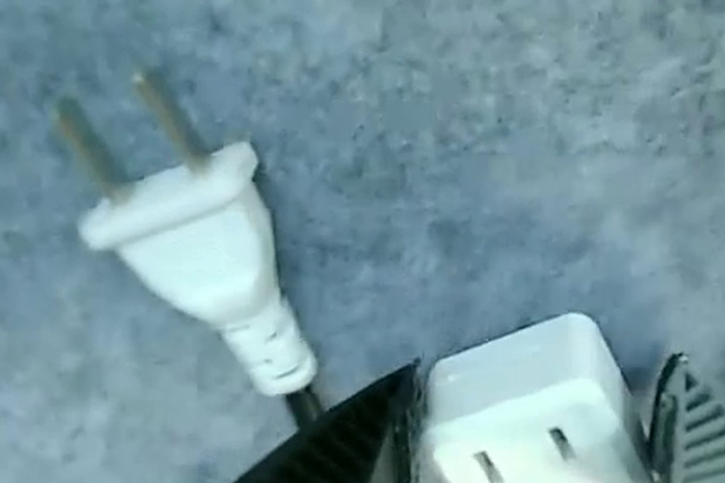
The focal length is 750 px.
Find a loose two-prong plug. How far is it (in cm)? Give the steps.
Position in the image: (182, 240)
Edge pixels: (123, 261), (270, 218)
Apparent size = √((270 - 123)² + (261 - 218)²) = 153 px
Real size ≈ 2.3 cm
Depth = focal length · real size / apparent size = 750 · 2.3 / 153 = 11.3 cm
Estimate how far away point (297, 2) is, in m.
0.10
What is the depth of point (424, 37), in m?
0.10
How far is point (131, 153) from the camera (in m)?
0.11
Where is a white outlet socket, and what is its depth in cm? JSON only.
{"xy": [548, 468], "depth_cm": 12.1}
